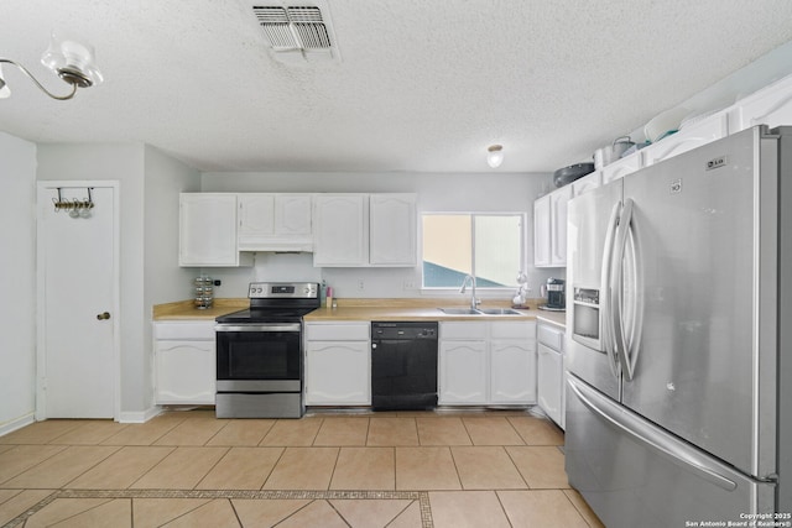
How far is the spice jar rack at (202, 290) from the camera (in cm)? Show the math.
Edges: (203, 275), (203, 309)
Real size ≈ 35.0 cm
Apparent size = 309 - 275 = 34 px
Focal length ≈ 330 px
Distance = focal length * real size / apparent size = 330 * 35.0 / 34 = 339.7 cm
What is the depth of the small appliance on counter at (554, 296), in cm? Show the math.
Edges: (553, 277), (553, 310)
Real size ≈ 33.4 cm
Apparent size = 310 - 277 = 33 px
Distance = focal length * real size / apparent size = 330 * 33.4 / 33 = 334.0 cm
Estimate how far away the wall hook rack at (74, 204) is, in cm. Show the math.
Edges: (52, 202), (94, 202)
Real size ≈ 35.4 cm
Apparent size = 94 - 52 = 42 px
Distance = focal length * real size / apparent size = 330 * 35.4 / 42 = 278.1 cm
